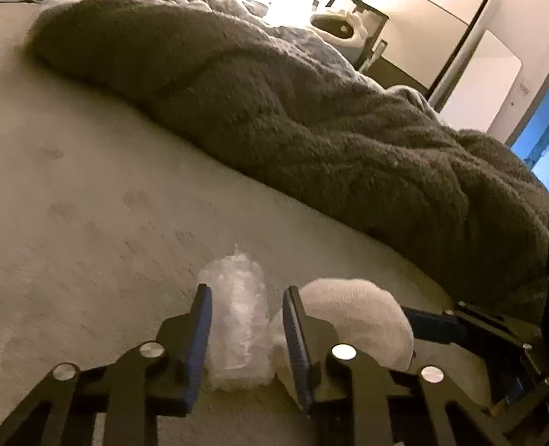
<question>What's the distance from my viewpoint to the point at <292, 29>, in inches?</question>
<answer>39.7</answer>
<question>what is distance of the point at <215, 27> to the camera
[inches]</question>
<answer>8.9</answer>
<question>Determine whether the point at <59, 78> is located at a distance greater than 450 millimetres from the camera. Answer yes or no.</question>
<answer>No.</answer>
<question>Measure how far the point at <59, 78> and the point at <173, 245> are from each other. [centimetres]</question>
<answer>24.8</answer>
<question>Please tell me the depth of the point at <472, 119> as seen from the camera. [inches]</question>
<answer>67.8</answer>
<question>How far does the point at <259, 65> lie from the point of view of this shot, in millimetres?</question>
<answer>250</answer>
